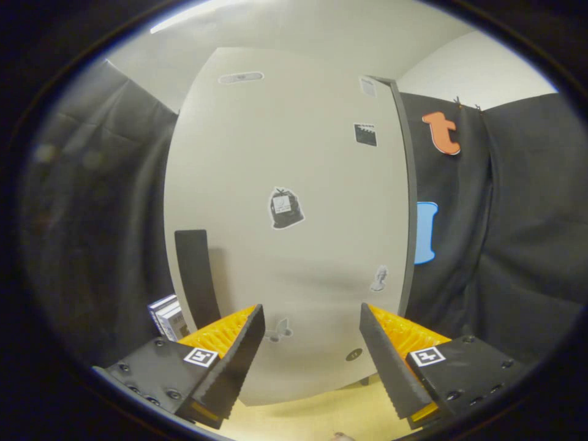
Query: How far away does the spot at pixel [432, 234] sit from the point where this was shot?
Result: 71.9 cm.
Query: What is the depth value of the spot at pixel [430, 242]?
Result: 72.4 cm.
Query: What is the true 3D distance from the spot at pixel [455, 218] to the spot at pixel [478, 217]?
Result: 15.3 cm.
